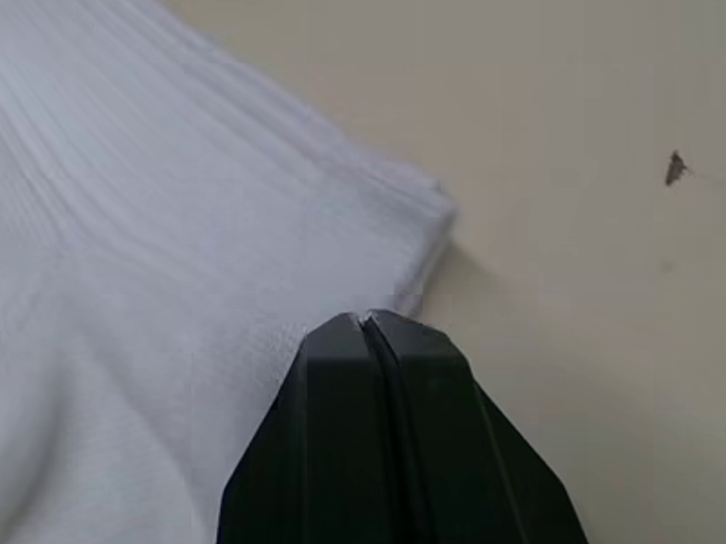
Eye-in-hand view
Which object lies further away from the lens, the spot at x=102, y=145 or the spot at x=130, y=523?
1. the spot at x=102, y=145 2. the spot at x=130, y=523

1

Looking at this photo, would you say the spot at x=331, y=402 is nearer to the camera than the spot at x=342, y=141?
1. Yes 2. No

1

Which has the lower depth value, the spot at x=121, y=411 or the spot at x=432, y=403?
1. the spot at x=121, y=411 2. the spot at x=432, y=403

2

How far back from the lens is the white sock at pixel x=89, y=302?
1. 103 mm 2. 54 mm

1

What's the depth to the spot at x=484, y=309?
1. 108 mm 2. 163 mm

1

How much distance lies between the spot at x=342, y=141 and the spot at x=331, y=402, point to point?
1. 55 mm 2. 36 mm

1

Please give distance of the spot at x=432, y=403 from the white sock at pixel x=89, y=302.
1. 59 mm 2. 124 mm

1

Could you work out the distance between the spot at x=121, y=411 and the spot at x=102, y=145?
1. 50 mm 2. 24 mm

1

